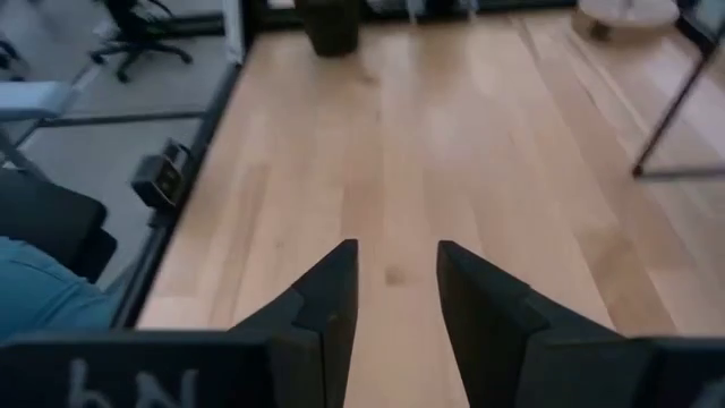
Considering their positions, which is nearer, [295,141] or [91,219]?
[295,141]

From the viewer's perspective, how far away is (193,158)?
19.20 inches

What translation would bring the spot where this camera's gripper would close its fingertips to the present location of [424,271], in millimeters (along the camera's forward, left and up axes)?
(231, -49, -43)

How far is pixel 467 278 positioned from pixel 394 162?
1.242ft

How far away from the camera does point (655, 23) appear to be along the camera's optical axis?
555 millimetres

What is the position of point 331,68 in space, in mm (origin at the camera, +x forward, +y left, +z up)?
(625, 49, 234)

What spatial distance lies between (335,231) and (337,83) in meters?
0.304

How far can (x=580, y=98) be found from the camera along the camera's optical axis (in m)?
0.513

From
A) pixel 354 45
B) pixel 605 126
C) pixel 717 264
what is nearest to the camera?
pixel 717 264

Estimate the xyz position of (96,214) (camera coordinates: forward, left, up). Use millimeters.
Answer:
(803, 583, -20)

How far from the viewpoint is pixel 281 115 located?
0.548 m

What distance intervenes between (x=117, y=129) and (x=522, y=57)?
200.4 cm

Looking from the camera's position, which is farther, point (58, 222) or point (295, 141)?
point (58, 222)

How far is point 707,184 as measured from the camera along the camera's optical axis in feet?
1.261

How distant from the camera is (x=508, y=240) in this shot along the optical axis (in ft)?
1.169

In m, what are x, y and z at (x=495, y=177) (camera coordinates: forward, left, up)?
(0.422, -0.156, 0.033)

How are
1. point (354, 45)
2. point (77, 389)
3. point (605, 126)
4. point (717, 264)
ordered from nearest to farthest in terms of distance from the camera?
point (77, 389) → point (717, 264) → point (605, 126) → point (354, 45)

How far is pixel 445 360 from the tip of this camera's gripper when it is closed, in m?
0.212

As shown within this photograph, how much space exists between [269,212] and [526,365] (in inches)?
14.94

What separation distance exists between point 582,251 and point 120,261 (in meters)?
1.433

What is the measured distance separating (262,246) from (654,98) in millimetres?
556

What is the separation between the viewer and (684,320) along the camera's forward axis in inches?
11.20

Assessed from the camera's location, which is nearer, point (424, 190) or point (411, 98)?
point (424, 190)

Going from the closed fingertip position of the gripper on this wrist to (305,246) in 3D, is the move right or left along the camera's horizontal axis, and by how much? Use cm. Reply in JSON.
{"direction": "left", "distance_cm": 6.7}

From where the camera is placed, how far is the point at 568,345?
0.054 m

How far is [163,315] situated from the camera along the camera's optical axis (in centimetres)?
33.7

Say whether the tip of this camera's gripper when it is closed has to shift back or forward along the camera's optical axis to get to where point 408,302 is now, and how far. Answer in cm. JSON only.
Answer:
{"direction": "forward", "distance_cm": 21.1}
